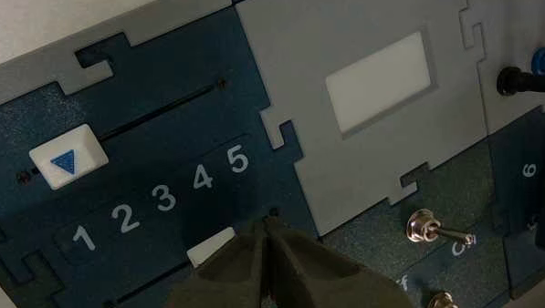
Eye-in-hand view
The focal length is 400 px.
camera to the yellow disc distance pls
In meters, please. not in the image
